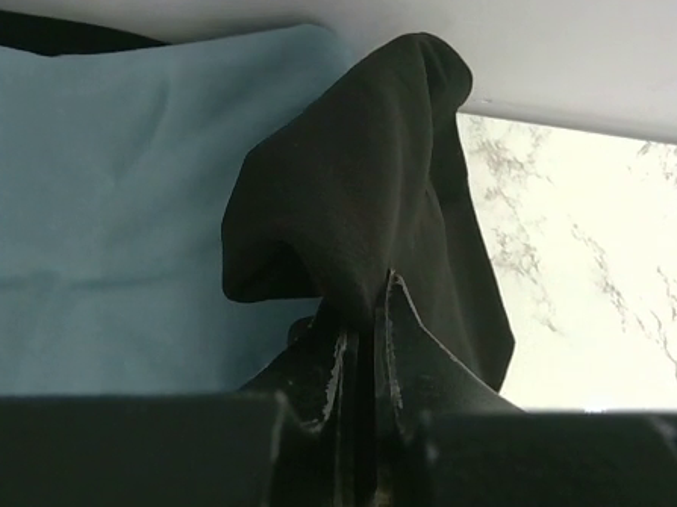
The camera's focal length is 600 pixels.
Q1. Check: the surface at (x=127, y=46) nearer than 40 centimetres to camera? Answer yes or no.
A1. yes

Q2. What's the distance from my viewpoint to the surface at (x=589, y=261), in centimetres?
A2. 41.2 centimetres

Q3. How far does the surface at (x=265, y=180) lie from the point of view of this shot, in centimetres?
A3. 14.4 centimetres

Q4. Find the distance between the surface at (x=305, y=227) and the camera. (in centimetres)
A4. 12.6 centimetres

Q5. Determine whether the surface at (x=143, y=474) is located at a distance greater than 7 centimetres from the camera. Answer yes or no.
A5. no

